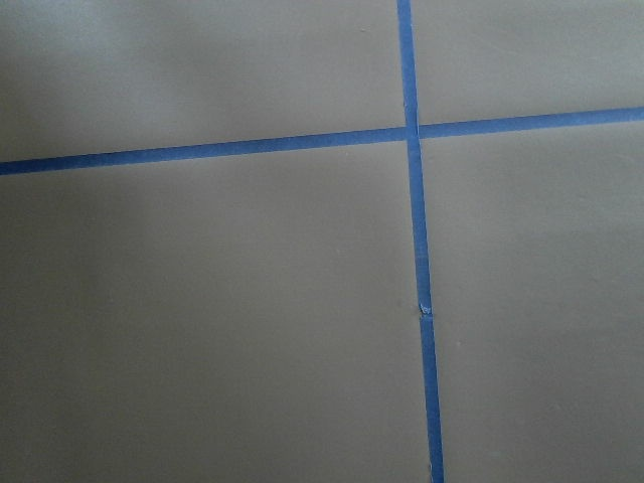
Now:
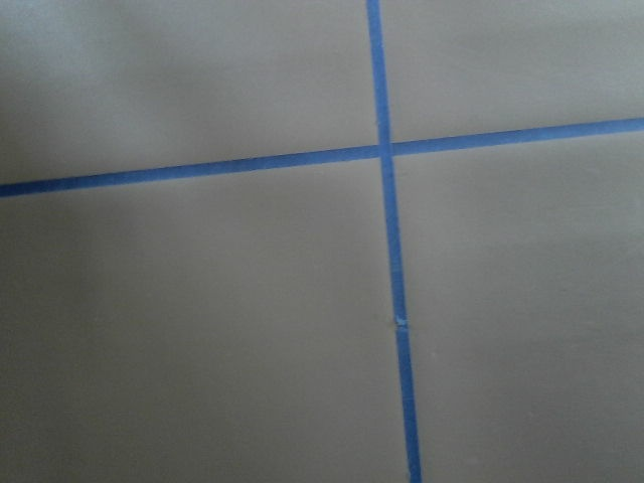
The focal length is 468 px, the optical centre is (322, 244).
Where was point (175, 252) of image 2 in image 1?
[193, 233]
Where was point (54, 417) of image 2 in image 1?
[66, 401]
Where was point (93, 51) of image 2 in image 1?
[111, 25]
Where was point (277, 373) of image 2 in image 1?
[296, 361]
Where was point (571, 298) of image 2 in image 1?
[601, 288]
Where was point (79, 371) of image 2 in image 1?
[92, 355]
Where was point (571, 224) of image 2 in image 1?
[602, 212]
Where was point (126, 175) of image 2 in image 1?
[144, 154]
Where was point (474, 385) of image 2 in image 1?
[499, 377]
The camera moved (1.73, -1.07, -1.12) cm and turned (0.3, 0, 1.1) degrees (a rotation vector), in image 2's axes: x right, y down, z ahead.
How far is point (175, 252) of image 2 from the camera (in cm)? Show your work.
In image 1: (193, 233)
Lens distortion: small
Without the rotation = (193, 233) rotated by (-0.3, 0, -1.1) degrees = (193, 238)
Disparity in x = 193 - 175 = 18 px
Pixels from centre = 193 - 322 = -129 px
Depth = (focal length * move right - pixels from centre * move ahead) / disparity = (468 * 1.73 - (-129) * (-1.12)) / 18 = (809.64 - 144.48) / 18 = 665.16 / 18 = 37.0 cm
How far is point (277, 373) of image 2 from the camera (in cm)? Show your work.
In image 1: (296, 361)
Lens distortion: small
Without the rotation = (296, 361) rotated by (-0.3, 0, -1.1) degrees = (298, 364)
Disparity in x = 298 - 277 = 21 px
Pixels from centre = 298 - 322 = -24 px
Depth = (focal length * move right - pixels from centre * move ahead) / disparity = (468 * 1.73 - (-24) * (-1.12)) / 21 = (809.64 - 26.88) / 21 = 782.76 / 21 = 37.3 cm
